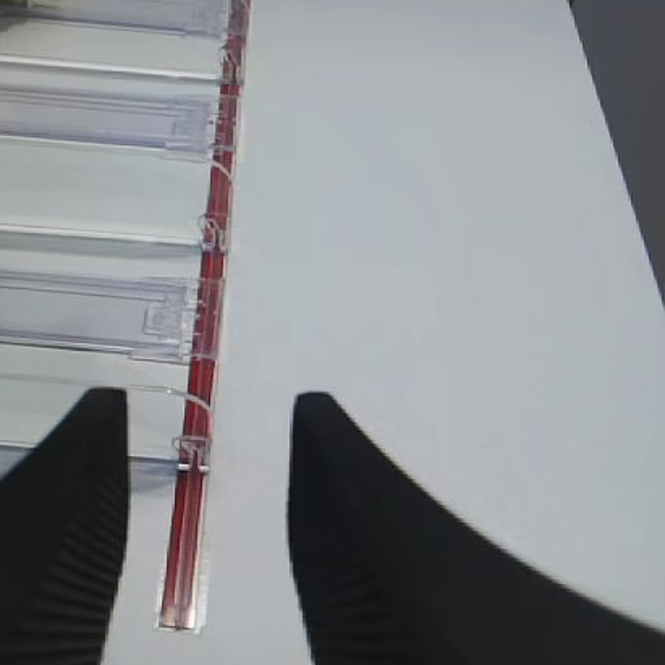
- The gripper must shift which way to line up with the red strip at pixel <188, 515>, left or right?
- Left.
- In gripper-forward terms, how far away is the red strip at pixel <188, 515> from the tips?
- About 13.0 centimetres.
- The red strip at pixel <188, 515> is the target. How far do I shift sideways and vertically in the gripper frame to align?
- Left: 1.0 centimetres, down: 12.1 centimetres.
